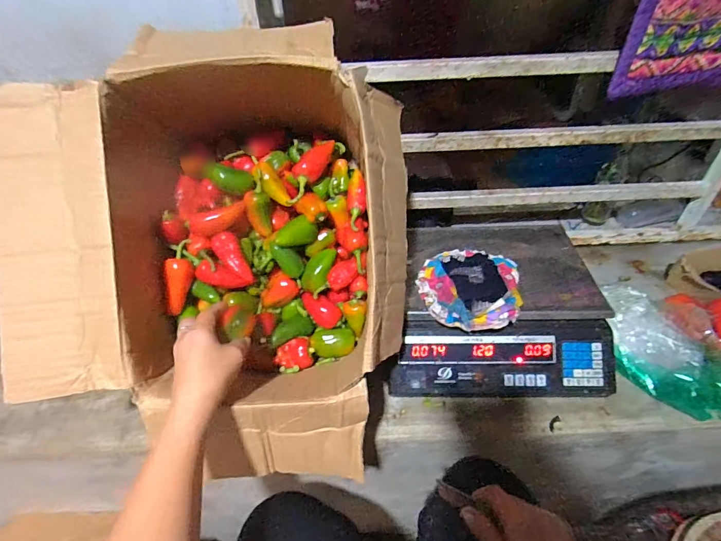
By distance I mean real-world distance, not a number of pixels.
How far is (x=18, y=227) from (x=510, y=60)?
693 millimetres

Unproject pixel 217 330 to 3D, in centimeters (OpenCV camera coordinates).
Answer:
(-16.6, 7.0, 45.1)

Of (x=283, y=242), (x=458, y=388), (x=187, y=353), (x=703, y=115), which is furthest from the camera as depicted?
(x=703, y=115)

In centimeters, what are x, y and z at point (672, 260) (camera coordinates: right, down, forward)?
(65.3, -2.1, 81.3)

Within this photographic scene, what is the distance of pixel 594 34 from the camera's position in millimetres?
602

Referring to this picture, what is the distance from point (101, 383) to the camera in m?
0.418

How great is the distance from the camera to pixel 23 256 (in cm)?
41.3

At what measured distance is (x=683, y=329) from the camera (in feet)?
1.958

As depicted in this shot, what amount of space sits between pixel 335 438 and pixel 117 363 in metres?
0.252

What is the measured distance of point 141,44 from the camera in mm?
473

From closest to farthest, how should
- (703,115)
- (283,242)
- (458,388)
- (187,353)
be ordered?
(187,353), (283,242), (458,388), (703,115)

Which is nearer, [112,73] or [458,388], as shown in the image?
[112,73]

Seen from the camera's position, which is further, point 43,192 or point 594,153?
point 594,153

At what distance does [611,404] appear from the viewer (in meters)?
0.581

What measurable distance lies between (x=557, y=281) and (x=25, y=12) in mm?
897

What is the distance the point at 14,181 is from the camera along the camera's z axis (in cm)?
41.5

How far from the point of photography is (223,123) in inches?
22.68

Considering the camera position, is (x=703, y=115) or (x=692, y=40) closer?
(x=692, y=40)

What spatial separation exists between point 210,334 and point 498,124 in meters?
0.645

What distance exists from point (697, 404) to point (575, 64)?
558 mm

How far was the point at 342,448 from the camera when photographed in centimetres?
45.5

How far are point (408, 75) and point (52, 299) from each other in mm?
571

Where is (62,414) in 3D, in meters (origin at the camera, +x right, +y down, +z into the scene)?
(-0.463, 0.223, 0.603)
